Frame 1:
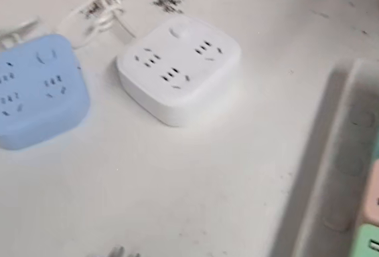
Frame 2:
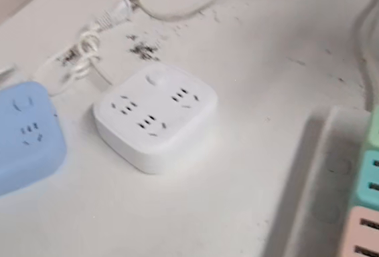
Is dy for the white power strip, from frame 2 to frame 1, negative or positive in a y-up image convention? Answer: Positive
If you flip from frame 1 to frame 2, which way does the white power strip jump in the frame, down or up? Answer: Down
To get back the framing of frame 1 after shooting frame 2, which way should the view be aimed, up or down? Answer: Down
